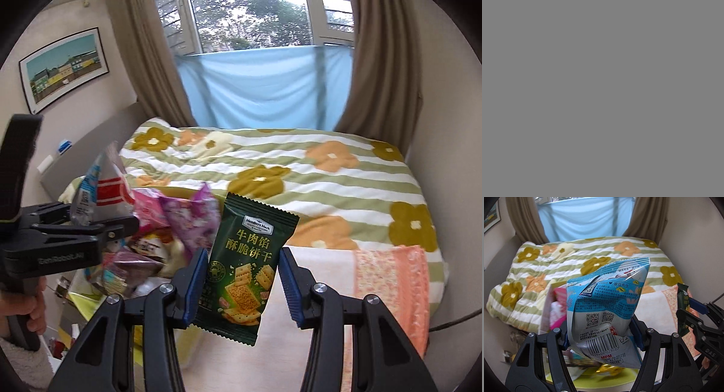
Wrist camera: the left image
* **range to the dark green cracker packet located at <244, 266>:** 11 cm
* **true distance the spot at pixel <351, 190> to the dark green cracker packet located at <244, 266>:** 74 cm
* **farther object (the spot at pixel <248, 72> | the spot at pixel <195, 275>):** The spot at pixel <248, 72>
